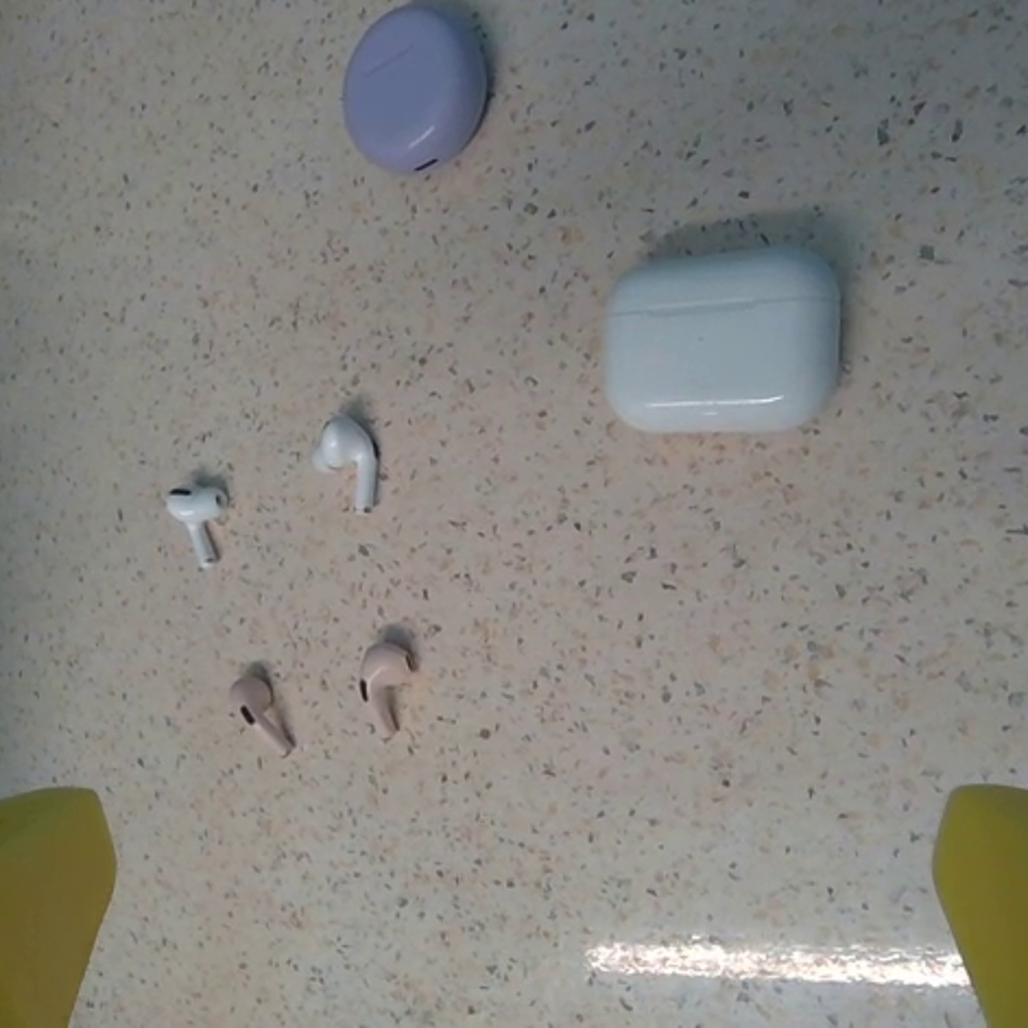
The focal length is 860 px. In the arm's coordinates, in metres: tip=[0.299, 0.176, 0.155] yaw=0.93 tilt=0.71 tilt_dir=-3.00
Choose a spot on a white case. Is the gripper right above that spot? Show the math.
White case: at (723, 341)
Spot straight below the gripper: (815, 657)
Offset right in the image: about -0.016 m
Offset up in the image: about 0.078 m
Image right, in the arm's axes = (cos(yaw), sin(yaw)) = (cos(0.93), sin(0.93)) = (0.598, 0.802)
Image up, in the arm's axes = (-sin(yaw), cos(yaw)) = (-0.802, 0.598)
Move = offset right * image right + offset up * image up = -0.016 * (0.598, 0.802) + 0.078 * (-0.802, 0.598) = (-0.072, 0.034) m
New position = tip + move = (0.299, 0.176) + (-0.072, 0.034) = (0.227, 0.210) m
Distance to move = sqrt((-0.072)^2 + 0.034^2) = 0.080 m
Lined up (within 0.02 m)? 0.080 >= 0.02, so no
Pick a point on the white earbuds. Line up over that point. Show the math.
White earbuds: at (348, 459)
Spot straight below the gripper: (815, 657)
Offset right in the image: about -0.146 m
Offset up in the image: about 0.057 m
Image right, in the arm's axes = (cos(yaw), sin(yaw)) = (cos(0.93), sin(0.93)) = (0.598, 0.802)
Image up, in the arm's axes = (-sin(yaw), cos(yaw)) = (-0.802, 0.598)
Move = offset right * image right + offset up * image up = -0.146 * (0.598, 0.802) + 0.057 * (-0.802, 0.598) = (-0.133, -0.083) m
New position = tip + move = (0.299, 0.176) + (-0.133, -0.083) = (0.166, 0.093) m
Distance to move = sqrt((-0.133)^2 + (-0.083)^2) = 0.157 m
Lined up before the move (within 0.02 m)? 0.157 >= 0.02, so no
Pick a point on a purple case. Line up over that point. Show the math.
Purple case: at (420, 84)
Spot straight below the gripper: (815, 657)
Offset right in the image: about -0.105 m
Offset up in the image: about 0.166 m
Image right, in the arm's axes = (cos(yaw), sin(yaw)) = (cos(0.93), sin(0.93)) = (0.598, 0.802)
Image up, in the arm's axes = (-sin(yaw), cos(yaw)) = (-0.802, 0.598)
Move = offset right * image right + offset up * image up = -0.105 * (0.598, 0.802) + 0.166 * (-0.802, 0.598) = (-0.196, 0.015) m
New position = tip + move = (0.299, 0.176) + (-0.196, 0.015) = (0.103, 0.191) m
Distance to move = sqrt((-0.196)^2 + 0.015^2) = 0.197 m
Lined up before the move (within 0.02 m)? 0.197 >= 0.02, so no
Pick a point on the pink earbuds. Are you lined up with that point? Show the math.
Pink earbuds: at (385, 684)
Spot straight below the gripper: (815, 657)
Offset right in the image: about -0.134 m
Offset up in the image: about -0.018 m
Image right, in the arm's axes = (cos(yaw), sin(yaw)) = (cos(0.93), sin(0.93)) = (0.598, 0.802)
Image up, in the arm's axes = (-sin(yaw), cos(yaw)) = (-0.802, 0.598)
Move = offset right * image right + offset up * image up = -0.134 * (0.598, 0.802) + (-0.018) * (-0.802, 0.598) = (-0.066, -0.118) m
New position = tip + move = (0.299, 0.176) + (-0.066, -0.118) = (0.233, 0.058) m
Distance to move = sqrt((-0.066)^2 + (-0.118)^2) = 0.135 m
Lined up (within 0.02 m)? 0.135 >= 0.02, so no
